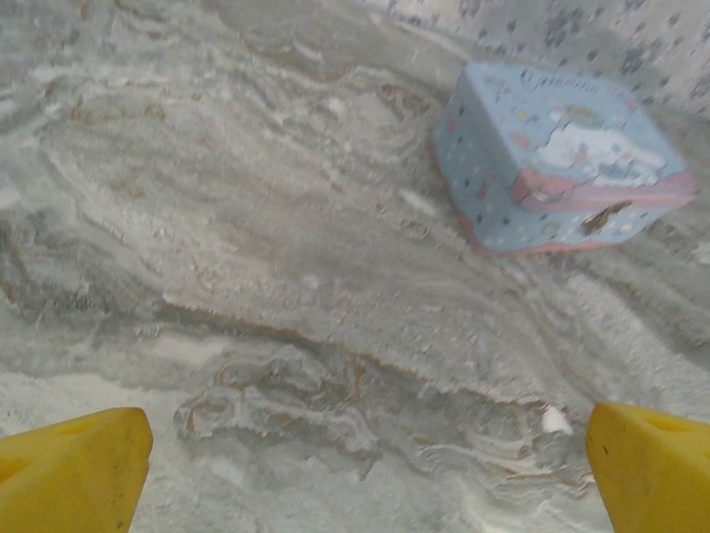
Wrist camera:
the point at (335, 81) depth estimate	15 in
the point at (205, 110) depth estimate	13 in
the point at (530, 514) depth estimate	10 in
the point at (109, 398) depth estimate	8 in
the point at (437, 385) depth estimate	10 in
